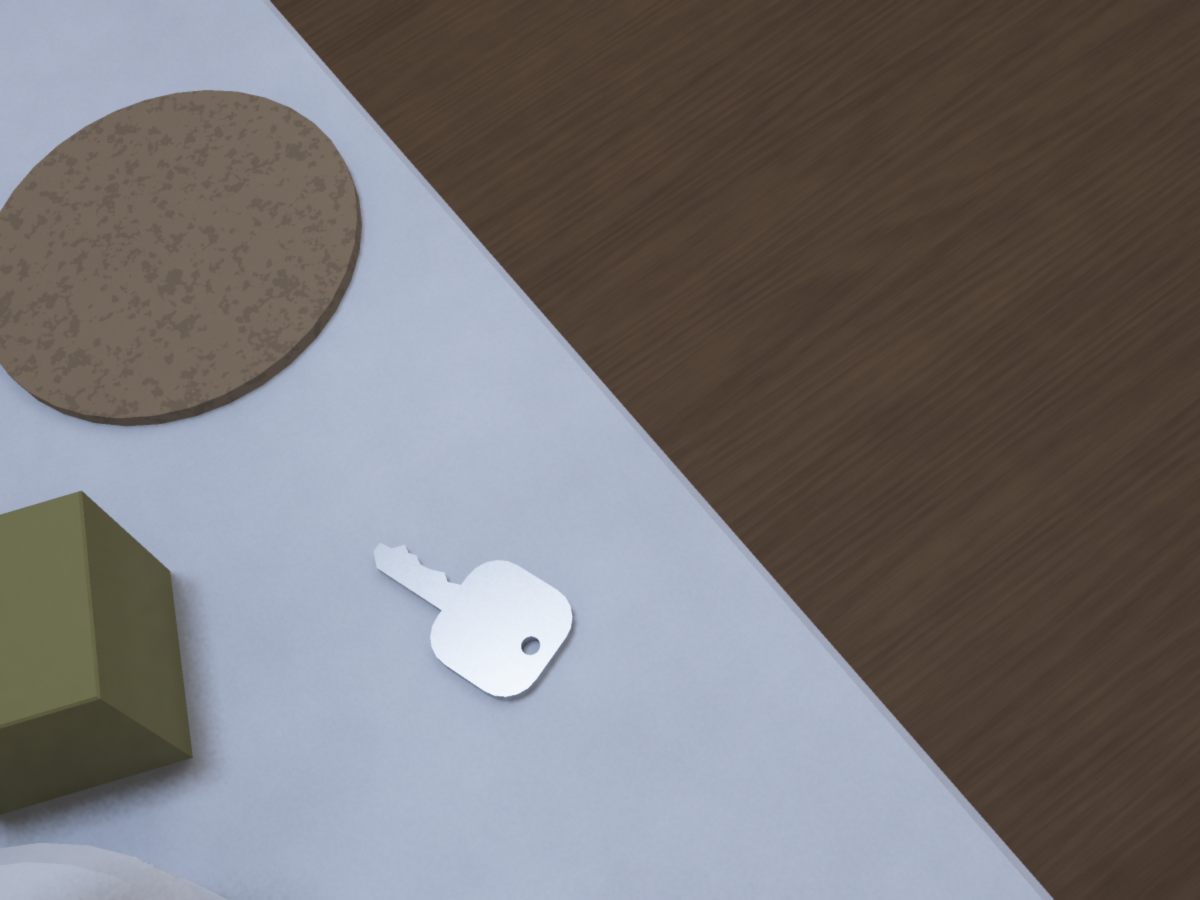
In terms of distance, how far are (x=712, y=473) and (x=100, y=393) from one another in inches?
38.67

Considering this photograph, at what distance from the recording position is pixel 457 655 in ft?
0.91

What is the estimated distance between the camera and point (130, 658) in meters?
0.26

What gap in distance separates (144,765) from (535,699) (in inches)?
3.10

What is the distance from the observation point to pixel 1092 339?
50.57 inches

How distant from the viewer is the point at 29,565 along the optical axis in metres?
0.26

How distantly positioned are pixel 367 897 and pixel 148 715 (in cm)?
5.4

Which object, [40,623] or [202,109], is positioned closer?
[40,623]

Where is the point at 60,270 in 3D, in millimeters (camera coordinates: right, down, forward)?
(-130, -43, 335)

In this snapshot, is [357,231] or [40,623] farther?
[357,231]

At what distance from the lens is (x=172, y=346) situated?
1.051 ft

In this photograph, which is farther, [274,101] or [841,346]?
[841,346]

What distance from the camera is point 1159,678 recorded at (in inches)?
44.82

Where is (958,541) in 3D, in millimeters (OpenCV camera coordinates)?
(313, 80, 1214)

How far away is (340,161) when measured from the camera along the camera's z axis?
338 mm

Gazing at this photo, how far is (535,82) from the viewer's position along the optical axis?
1.51 metres

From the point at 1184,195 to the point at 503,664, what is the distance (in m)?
1.25

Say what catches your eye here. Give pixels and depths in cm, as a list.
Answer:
- coaster (174, 257): 33.2 cm
